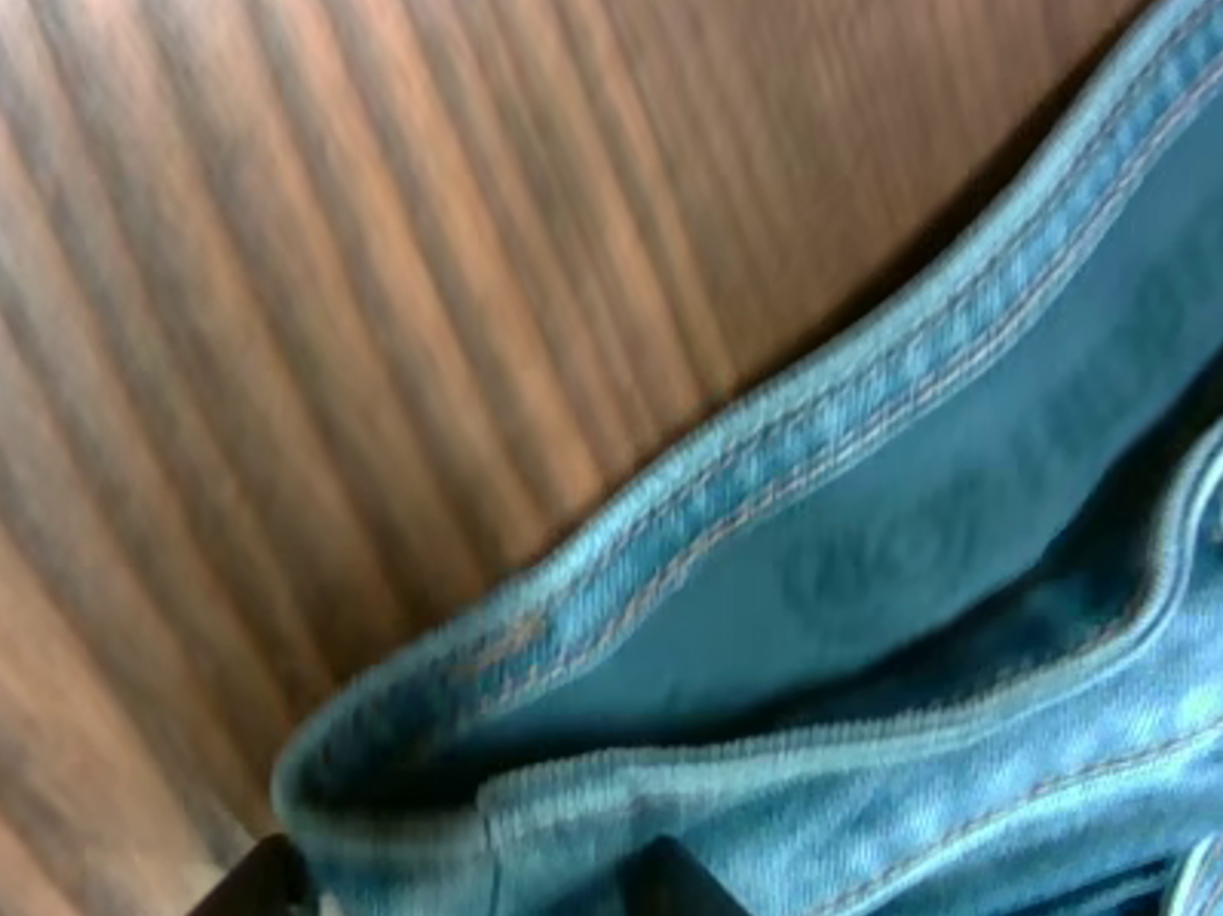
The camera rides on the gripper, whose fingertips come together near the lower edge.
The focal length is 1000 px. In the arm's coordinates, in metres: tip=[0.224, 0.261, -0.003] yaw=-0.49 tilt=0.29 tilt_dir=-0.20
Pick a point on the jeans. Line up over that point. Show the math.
Jeans: at (985, 647)
Where the gripper would land: (465, 870)
Offset right in the image: about 0.059 m
Offset up in the image: about 0.015 m
Image right, in the arm's axes = (cos(yaw), sin(yaw)) = (cos(-0.49), sin(-0.49)) = (0.882, -0.471)
Image up, in the arm's axes = (-sin(yaw), cos(yaw)) = (0.471, 0.882)
Move = offset right * image right + offset up * image up = 0.059 * (0.882, -0.471) + 0.015 * (0.471, 0.882) = (0.059, -0.015) m
Target = tip + move = (0.224, 0.261) + (0.059, -0.015) = (0.283, 0.246) m
Distance to move = sqrt(0.059^2 + (-0.015)^2) = 0.061 m
Lined up already (within 0.02 m)? 0.061 >= 0.02, so no
